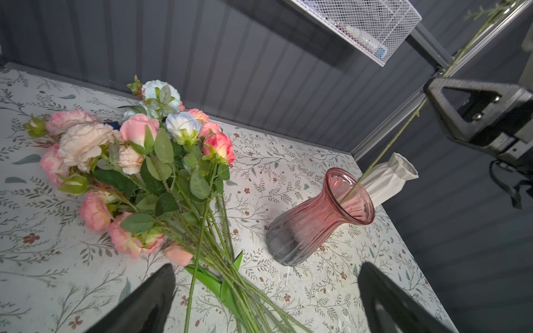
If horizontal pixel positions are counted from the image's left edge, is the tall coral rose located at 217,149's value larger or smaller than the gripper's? Smaller
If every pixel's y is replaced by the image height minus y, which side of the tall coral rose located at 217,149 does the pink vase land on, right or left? Right
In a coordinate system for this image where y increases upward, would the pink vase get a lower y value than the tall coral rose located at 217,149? Yes
